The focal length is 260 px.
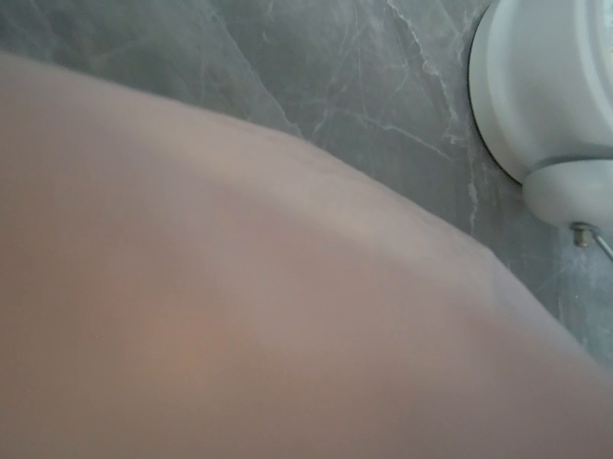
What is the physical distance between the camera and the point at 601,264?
0.143 metres

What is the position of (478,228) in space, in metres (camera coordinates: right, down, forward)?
(0.092, -0.001, 0.127)

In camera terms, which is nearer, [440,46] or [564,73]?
[564,73]

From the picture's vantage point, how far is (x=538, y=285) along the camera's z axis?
135 millimetres

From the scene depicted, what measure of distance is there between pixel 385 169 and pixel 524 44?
77mm

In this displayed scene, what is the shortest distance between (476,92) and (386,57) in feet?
0.161

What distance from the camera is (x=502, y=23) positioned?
107mm

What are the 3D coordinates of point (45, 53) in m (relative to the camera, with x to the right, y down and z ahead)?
(-0.094, -0.060, 0.105)

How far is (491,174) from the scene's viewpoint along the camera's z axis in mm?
127

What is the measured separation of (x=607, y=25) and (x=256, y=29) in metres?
0.142

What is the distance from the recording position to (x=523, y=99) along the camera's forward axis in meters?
0.104

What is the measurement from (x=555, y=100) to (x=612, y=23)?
0.033m

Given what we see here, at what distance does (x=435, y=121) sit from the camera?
12.3 centimetres

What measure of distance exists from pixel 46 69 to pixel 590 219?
220 millimetres

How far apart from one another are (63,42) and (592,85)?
20.0 centimetres

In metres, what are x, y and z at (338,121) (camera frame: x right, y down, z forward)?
(0.016, -0.048, 0.119)

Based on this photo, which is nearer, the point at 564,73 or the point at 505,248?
the point at 564,73

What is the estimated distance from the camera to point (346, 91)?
119 millimetres

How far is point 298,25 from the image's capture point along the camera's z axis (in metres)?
0.115

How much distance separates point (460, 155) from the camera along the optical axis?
125 mm
